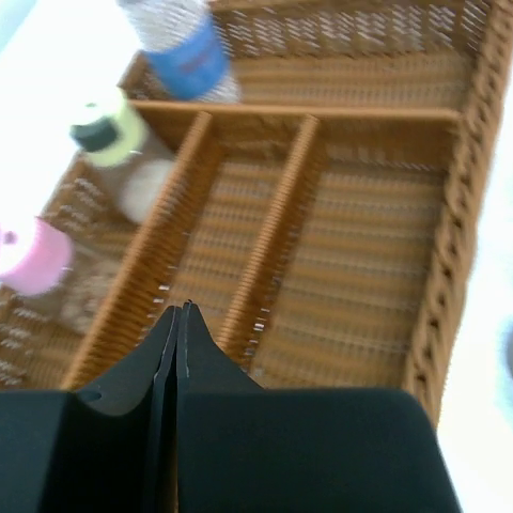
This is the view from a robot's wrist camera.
How far is the pink-capped jar at 61,277 from the end effector fingertips, in mm? A rough figure will do.
Answer: 146 millimetres
